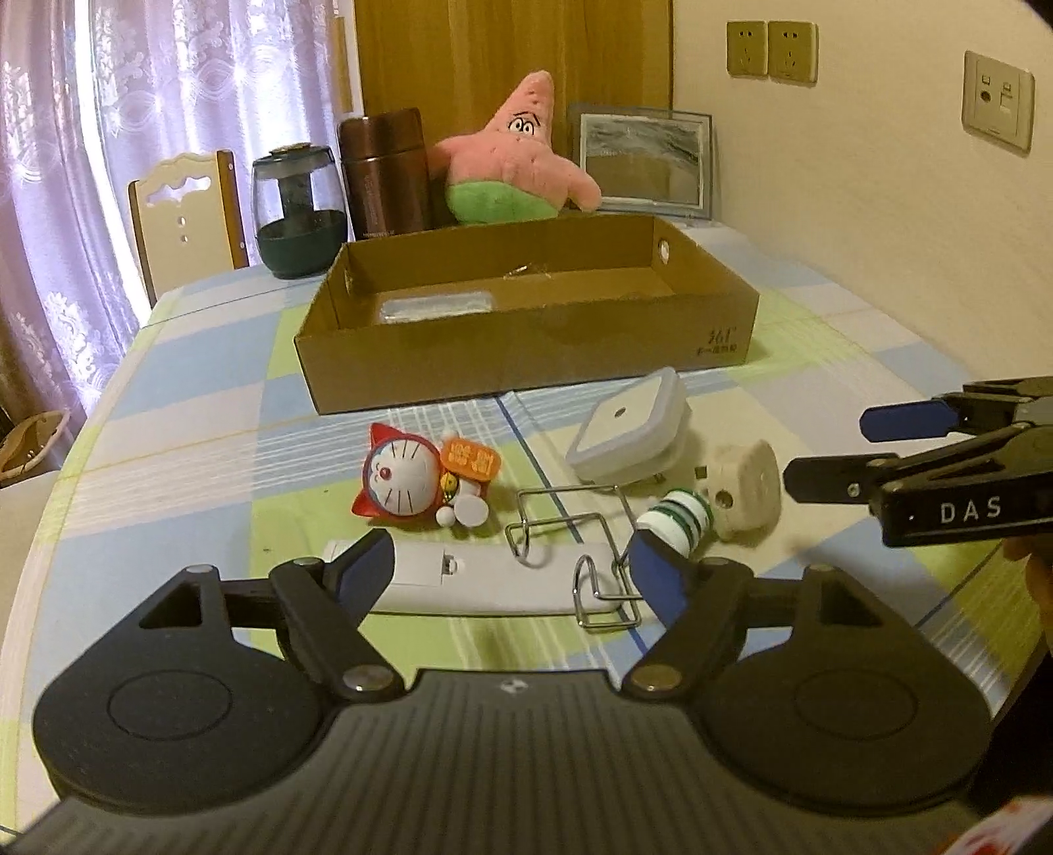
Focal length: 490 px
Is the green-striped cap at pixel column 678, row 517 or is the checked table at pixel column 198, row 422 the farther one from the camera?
The checked table
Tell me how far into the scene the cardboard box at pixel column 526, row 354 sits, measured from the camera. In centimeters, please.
32.9 centimeters
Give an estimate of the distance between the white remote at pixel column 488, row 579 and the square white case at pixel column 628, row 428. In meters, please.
0.100 meters
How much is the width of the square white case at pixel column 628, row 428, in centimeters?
7.1 centimeters
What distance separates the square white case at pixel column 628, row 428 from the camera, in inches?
9.4 inches
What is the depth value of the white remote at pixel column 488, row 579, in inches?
8.4 inches
